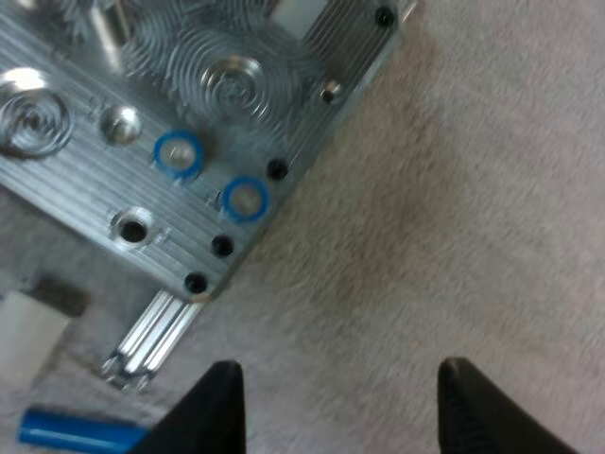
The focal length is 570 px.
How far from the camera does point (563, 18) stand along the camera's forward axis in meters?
0.37

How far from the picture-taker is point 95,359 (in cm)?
31.4

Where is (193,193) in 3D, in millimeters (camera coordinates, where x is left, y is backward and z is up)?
(54, -267, 20)

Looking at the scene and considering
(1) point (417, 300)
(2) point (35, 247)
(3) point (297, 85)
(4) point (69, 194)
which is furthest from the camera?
(1) point (417, 300)

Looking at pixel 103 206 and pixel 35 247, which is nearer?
pixel 103 206

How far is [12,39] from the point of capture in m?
0.25

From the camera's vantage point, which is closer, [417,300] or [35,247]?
[35,247]

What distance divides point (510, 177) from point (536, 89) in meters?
0.06

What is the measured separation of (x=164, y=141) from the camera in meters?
0.26

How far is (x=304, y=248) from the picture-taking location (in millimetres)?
337

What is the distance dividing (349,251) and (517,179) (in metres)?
0.12

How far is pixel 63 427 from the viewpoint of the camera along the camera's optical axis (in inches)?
11.81

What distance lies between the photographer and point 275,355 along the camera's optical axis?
1.097ft

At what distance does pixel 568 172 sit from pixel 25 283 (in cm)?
33.0

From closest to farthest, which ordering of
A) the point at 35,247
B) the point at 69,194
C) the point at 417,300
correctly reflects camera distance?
the point at 69,194, the point at 35,247, the point at 417,300

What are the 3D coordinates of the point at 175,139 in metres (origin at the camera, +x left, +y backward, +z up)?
(0.062, -0.265, 0.045)

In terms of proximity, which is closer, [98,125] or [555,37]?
[98,125]

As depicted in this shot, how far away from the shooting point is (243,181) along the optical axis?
0.27 meters

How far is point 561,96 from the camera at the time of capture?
14.66 inches

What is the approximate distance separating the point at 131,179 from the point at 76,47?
0.06 metres

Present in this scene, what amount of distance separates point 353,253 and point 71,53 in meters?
0.18

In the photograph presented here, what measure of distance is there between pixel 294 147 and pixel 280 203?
0.03m

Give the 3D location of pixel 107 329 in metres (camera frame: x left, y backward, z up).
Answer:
(0.110, -0.316, -0.051)
